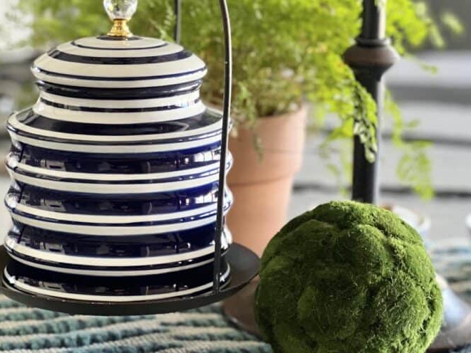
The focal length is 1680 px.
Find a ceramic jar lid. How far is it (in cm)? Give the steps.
Location: (120, 58)
Endpoints: (36, 59), (204, 63)
Span in pixels = √((204 − 36)² + (63 − 59)²) = 168 px
Actual span ≈ 11.7 cm
Depth = focal length × actual span ÷ span in pixels = 1680 × 11.7 ÷ 168 = 117.0 cm
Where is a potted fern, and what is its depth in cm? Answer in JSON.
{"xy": [265, 45], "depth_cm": 142.7}
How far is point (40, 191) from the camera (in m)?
1.160
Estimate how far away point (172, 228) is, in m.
1.156
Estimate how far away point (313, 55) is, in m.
1.426
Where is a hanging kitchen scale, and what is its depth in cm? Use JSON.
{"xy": [117, 142], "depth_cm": 114.5}
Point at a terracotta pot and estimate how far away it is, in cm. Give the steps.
Location: (264, 176)
Endpoints: (246, 245), (281, 115)
Span in pixels = √((281 − 246)² + (245 − 115)²) = 135 px
Actual span ≈ 11.5 cm
Depth = focal length × actual span ÷ span in pixels = 1680 × 11.5 ÷ 135 = 143.1 cm
